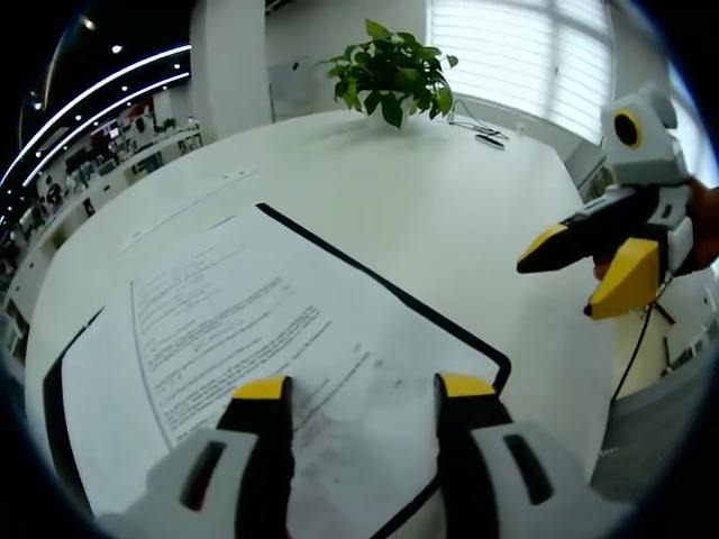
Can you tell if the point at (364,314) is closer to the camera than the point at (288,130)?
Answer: yes
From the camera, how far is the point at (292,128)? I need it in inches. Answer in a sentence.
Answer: I'd estimate 27.7 inches.
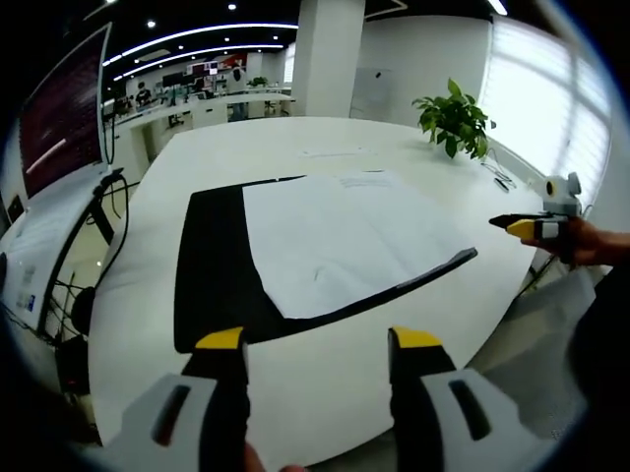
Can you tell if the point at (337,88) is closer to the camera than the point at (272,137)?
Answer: no
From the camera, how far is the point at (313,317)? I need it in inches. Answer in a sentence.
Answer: I'd estimate 8.3 inches.
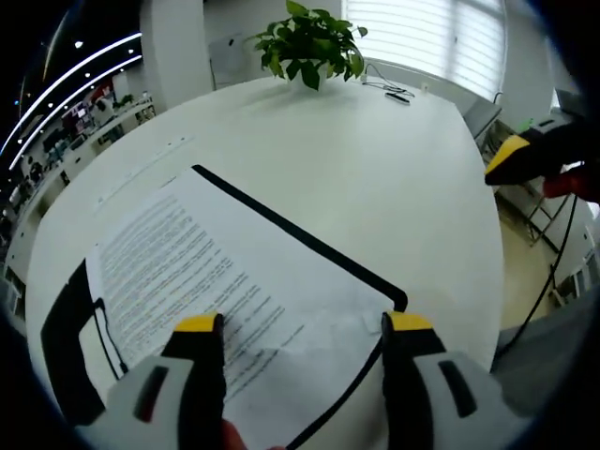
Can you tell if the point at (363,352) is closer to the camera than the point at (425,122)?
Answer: yes
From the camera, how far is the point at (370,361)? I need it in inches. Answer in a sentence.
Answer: I'd estimate 4.1 inches.
